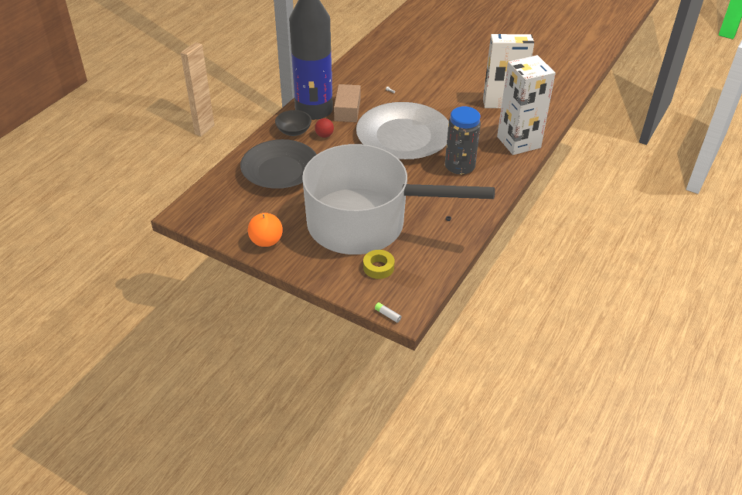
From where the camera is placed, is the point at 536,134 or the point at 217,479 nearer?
the point at 536,134

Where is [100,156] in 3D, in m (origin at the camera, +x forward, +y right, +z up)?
(3.034, -1.008, 0.338)

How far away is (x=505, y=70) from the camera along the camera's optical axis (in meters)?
1.847

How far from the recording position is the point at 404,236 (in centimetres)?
160.5

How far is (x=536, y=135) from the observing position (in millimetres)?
1778

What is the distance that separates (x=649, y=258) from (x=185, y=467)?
159.7cm

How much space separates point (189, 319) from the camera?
8.116 feet

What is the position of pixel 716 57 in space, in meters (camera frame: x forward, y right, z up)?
(3.569, 1.514, 0.830)

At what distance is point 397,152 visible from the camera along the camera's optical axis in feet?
5.839

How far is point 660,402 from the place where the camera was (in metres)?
2.272

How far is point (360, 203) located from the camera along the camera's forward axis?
166.8 centimetres

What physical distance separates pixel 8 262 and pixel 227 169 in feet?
4.136

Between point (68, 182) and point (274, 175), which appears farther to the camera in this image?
point (68, 182)

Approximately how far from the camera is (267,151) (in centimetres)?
177.3

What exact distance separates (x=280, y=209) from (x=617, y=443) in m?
1.157

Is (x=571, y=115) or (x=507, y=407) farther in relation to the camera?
(x=507, y=407)

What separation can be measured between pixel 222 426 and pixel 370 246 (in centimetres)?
90.2
